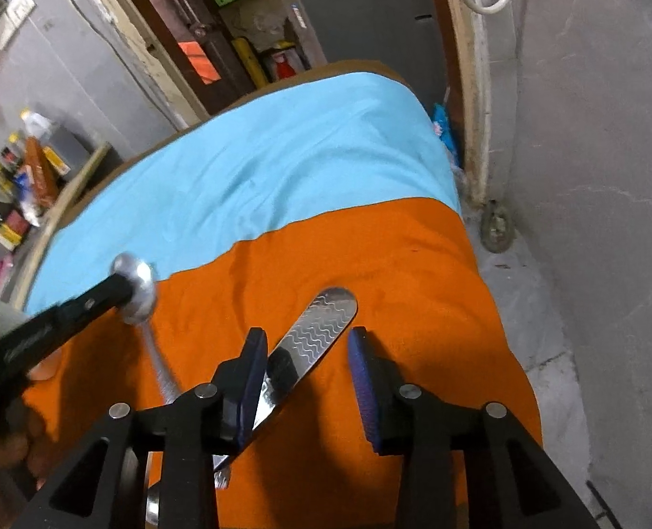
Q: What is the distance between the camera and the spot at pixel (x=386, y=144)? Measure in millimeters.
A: 179 millimeters
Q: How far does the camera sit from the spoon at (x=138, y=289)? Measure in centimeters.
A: 17.8 centimeters
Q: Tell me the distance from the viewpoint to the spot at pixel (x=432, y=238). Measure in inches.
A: 5.7 inches
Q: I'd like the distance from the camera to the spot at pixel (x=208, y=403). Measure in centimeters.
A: 7.1 centimeters
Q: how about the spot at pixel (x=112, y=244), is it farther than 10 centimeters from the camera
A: yes
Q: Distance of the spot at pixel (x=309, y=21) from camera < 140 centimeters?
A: yes
